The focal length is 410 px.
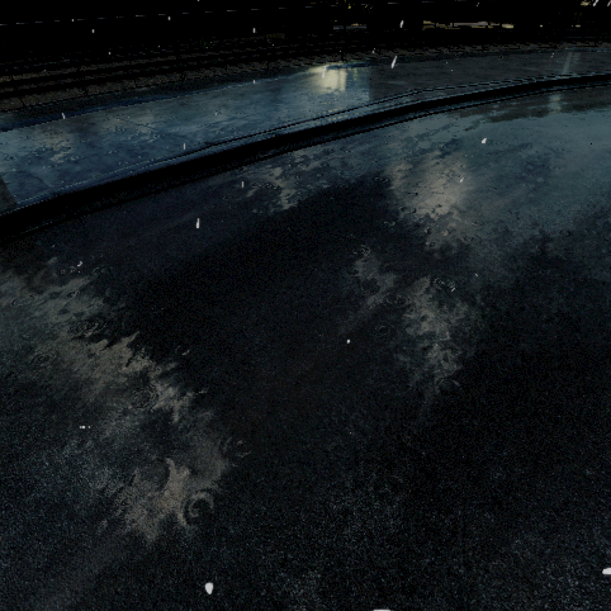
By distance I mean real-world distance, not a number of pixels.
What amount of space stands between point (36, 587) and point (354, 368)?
2921 mm

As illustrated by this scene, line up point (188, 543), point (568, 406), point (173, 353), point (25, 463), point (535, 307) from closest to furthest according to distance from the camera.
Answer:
1. point (188, 543)
2. point (25, 463)
3. point (568, 406)
4. point (173, 353)
5. point (535, 307)

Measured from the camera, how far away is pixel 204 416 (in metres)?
3.65

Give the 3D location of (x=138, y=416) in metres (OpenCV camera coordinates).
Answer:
(-1.51, 1.01, 3.68)

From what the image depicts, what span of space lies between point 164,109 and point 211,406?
11.0m

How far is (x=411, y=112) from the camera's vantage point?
11839 mm

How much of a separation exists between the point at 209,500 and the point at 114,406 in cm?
140

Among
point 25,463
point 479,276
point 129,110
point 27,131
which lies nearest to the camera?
point 25,463

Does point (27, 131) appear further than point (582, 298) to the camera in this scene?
Yes

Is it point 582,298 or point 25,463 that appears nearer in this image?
point 25,463

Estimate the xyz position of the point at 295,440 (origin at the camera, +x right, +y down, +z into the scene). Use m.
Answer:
(-0.08, 1.15, 3.41)

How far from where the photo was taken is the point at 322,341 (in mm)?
4379

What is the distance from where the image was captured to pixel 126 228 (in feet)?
21.9

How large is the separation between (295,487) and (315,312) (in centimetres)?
216

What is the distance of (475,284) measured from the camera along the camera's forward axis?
16.8ft

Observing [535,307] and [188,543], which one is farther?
[535,307]

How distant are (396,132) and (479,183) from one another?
3636 millimetres

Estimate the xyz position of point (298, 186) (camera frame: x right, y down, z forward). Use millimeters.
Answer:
(-124, -2244, 7834)

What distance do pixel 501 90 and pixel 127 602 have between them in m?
15.8

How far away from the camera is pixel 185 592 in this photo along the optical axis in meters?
2.55

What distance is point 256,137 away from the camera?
950cm

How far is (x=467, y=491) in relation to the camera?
9.83 feet

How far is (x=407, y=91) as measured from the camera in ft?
42.6
